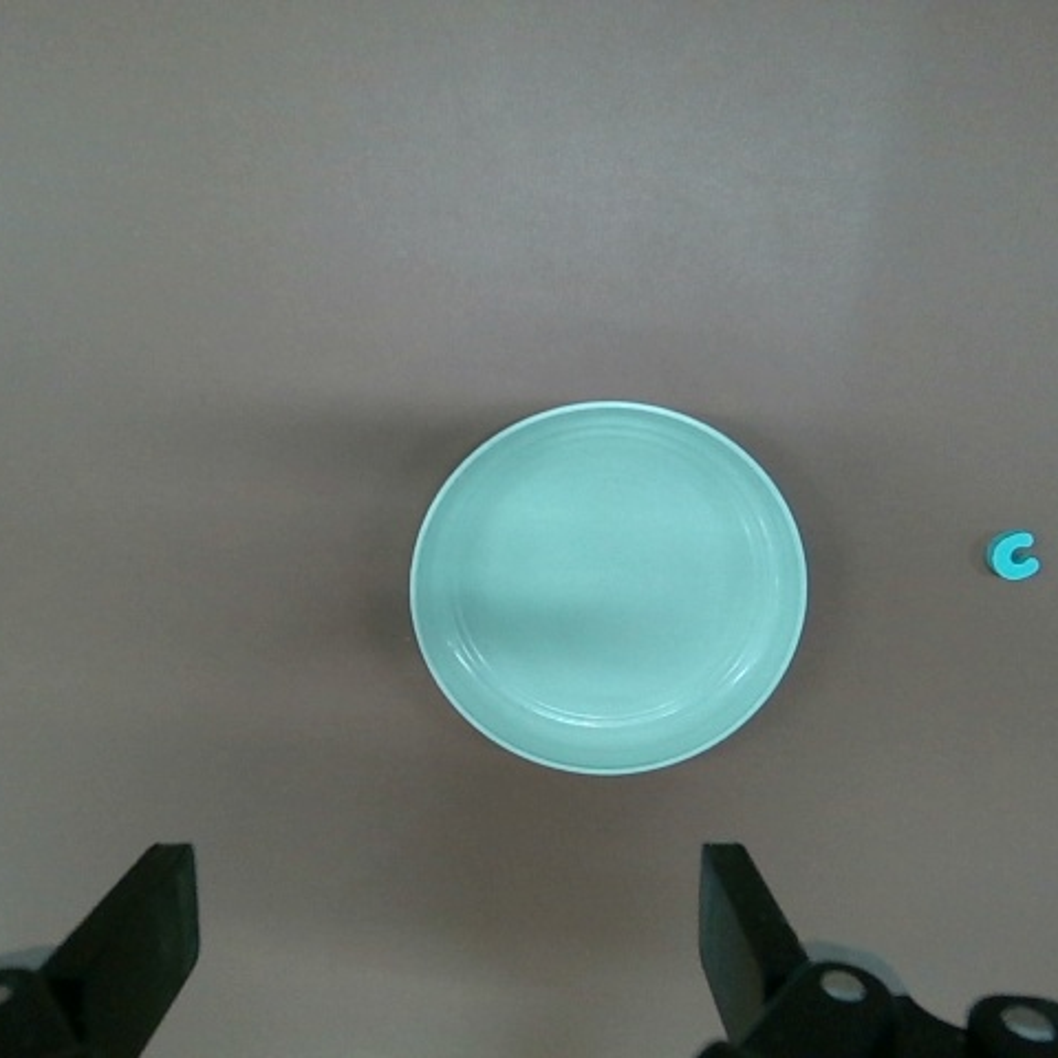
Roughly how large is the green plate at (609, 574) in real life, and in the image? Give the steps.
Physical size: about 19.6 cm
Edges: (411, 587), (805, 587)
Size in pixels = 805 - 411 = 394 px
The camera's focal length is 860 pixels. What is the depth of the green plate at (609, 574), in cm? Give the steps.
Depth = focal length * physical size / size in pixels = 860 * 19.6 / 394 = 42.8 cm
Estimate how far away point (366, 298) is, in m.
0.42
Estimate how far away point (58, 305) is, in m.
0.43
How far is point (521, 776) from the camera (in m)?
0.49
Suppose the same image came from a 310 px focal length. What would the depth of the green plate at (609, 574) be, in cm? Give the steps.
Depth = focal length * physical size / size in pixels = 310 * 19.6 / 394 = 15.4 cm
